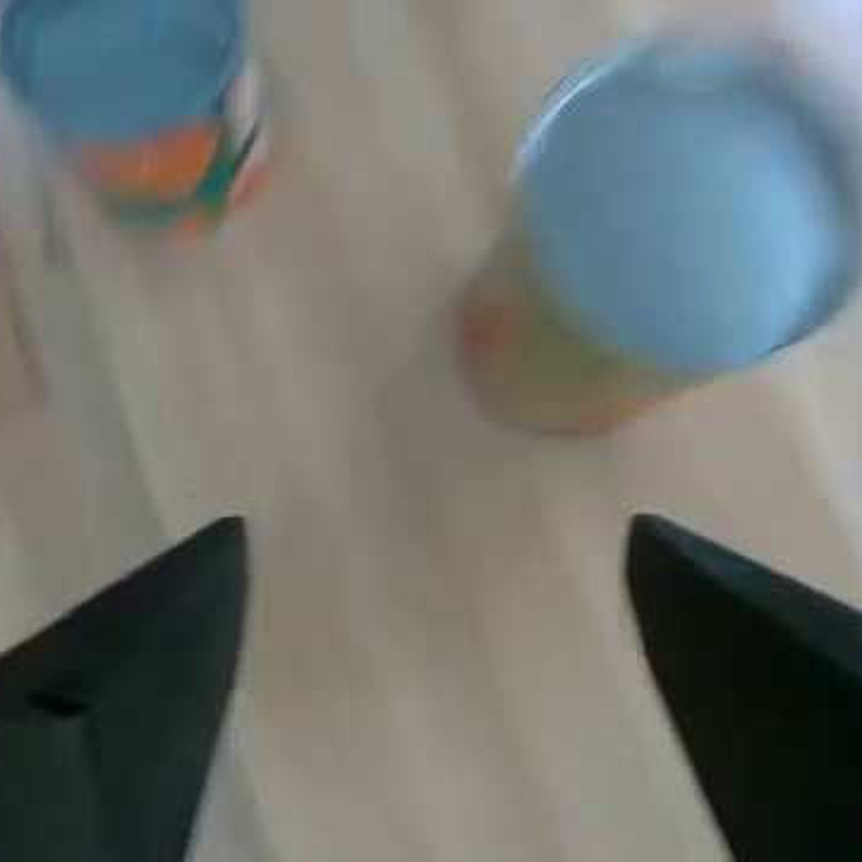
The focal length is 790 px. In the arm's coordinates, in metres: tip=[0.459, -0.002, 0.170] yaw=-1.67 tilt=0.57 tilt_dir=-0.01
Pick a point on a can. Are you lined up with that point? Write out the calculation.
Can: pixel (683, 243)
Spot straight below the gripper: (437, 580)
Error right in the picture ≈ 0.044 m
Error up in the picture ≈ 0.060 m
Picture right, in the arm's axes = (cos(yaw), sin(yaw)) = (cos(-1.67), sin(-1.67)) = (-0.099, -0.995)
Picture up, in the arm's axes = (-sin(yaw), cos(yaw)) = (0.995, -0.099)
Move = error right · picture right + error up · picture up = 0.044 · (-0.099, -0.995) + 0.060 · (0.995, -0.099) = (0.055, -0.050) m
Goal = tip + move = (0.459, -0.002) + (0.055, -0.050) = (0.514, -0.052) m
Length of the move = √(0.055² + (-0.050)²) = 0.074 m
Lined up (within 0.02 m)? 0.074 ≥ 0.02, so no
